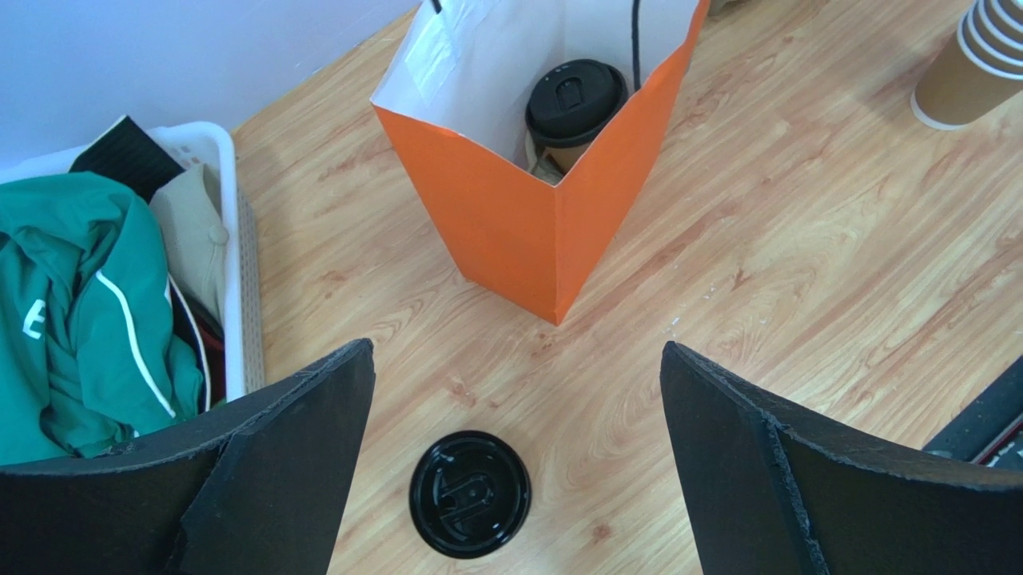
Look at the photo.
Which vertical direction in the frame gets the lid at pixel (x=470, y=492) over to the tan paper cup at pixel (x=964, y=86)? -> up
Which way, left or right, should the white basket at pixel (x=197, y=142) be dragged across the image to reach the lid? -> right
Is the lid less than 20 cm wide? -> Yes.
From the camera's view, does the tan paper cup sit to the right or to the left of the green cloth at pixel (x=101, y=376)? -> right
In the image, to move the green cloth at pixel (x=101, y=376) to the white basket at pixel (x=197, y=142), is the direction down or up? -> up
